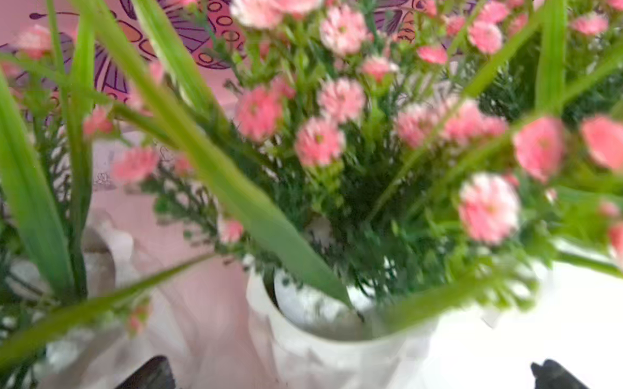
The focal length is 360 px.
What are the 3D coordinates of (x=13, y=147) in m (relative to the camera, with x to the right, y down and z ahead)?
(-0.070, -0.011, 0.095)

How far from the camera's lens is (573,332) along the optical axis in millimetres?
194

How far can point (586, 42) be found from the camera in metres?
0.108

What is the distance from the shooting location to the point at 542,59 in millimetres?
118

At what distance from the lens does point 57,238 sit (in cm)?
11.4

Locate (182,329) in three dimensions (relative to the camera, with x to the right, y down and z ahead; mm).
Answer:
(-67, 67, 208)

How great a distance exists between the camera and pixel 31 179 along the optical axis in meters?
0.101

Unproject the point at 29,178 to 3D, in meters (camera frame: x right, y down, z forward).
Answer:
(-0.070, -0.004, 0.101)

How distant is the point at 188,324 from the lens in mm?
210

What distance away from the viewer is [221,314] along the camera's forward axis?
0.697ft

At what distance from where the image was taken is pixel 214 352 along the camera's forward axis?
0.658ft

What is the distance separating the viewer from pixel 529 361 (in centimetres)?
18.7
